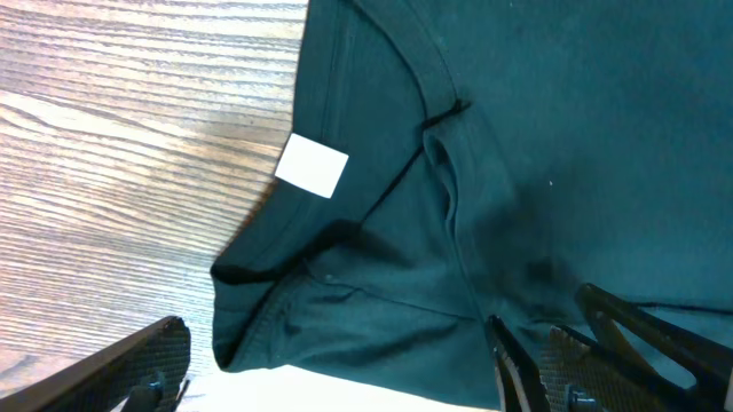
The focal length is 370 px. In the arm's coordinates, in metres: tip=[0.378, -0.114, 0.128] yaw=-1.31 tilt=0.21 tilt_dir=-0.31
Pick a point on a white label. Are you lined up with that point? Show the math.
White label: at (312, 164)
Spot straight below the gripper: (341, 200)
Offset right in the image ≈ -0.017 m
Offset up in the image ≈ 0.023 m
Image right, in the arm's axes = (cos(yaw), sin(yaw)) = (cos(-1.31), sin(-1.31)) = (0.258, -0.966)
Image up, in the arm's axes = (-sin(yaw), cos(yaw)) = (0.966, 0.258)
Move = offset right × image right + offset up × image up = -0.017 × (0.258, -0.966) + 0.023 × (0.966, 0.258) = (0.018, 0.022) m
New position = tip + move = (0.378, -0.114) + (0.018, 0.022) = (0.396, -0.092) m
Distance to move = √(0.018² + 0.022²) = 0.028 m
Lined up (within 0.02 m)? 0.028 ≥ 0.02, so no
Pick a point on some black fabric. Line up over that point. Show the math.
Black fabric: at (545, 188)
Spot straight below the gripper: (341, 200)
Offset right in the image ≈ 0.129 m
Offset up in the image ≈ 0.006 m
Image right, in the arm's axes = (cos(yaw), sin(yaw)) = (cos(-1.31), sin(-1.31)) = (0.258, -0.966)
Image up, in the arm's axes = (-sin(yaw), cos(yaw)) = (0.966, 0.258)
Move = offset right × image right + offset up × image up = 0.129 × (0.258, -0.966) + 0.006 × (0.966, 0.258) = (0.039, -0.123) m
New position = tip + move = (0.378, -0.114) + (0.039, -0.123) = (0.417, -0.237) m
Distance to move = √(0.039² + (-0.123)²) = 0.129 m
Lined up already (within 0.02 m)? 0.129 ≥ 0.02, so no
